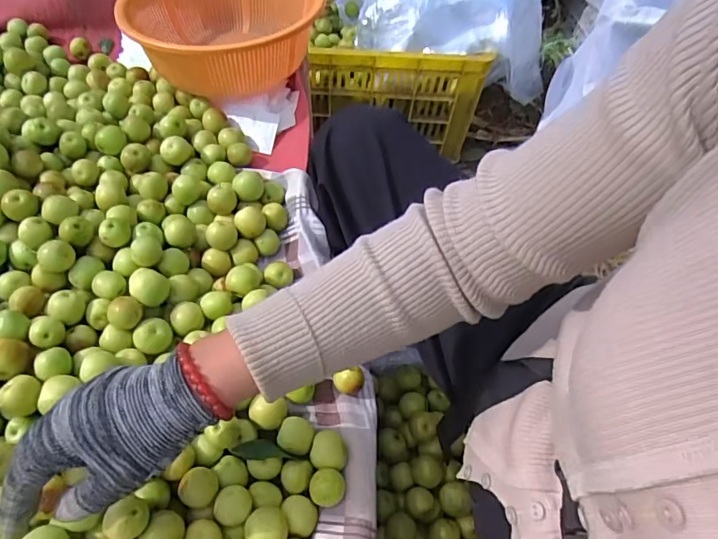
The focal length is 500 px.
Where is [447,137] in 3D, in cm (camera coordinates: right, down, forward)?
(18.9, -28.6, 109.2)

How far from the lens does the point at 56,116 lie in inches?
24.89

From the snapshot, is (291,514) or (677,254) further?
(291,514)

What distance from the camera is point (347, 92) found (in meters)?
1.024

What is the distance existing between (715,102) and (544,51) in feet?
4.343

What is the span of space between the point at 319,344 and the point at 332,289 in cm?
3.7

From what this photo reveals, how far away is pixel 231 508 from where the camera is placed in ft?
1.325

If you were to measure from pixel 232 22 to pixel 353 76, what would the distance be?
27.6 cm

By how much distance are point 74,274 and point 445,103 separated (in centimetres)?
78.8

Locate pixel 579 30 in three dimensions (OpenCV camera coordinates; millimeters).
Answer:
(634, -692, 1486)

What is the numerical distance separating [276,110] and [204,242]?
0.792 feet

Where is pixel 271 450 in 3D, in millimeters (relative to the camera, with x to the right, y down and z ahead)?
(-78, 160, 438)

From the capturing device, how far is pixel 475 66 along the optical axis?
3.114 ft

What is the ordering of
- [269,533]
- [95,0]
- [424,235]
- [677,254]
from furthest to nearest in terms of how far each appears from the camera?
[95,0] > [269,533] > [424,235] > [677,254]

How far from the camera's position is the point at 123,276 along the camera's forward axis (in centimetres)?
50.1

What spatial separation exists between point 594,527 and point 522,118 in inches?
42.24

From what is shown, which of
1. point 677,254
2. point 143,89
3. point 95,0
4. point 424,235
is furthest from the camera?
point 95,0

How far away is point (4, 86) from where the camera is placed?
27.93 inches

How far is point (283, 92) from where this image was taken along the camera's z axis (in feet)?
2.338

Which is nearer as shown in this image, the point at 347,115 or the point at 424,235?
the point at 424,235

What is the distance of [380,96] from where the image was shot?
1023 mm

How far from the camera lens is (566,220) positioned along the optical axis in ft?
0.919

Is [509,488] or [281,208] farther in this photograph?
[281,208]
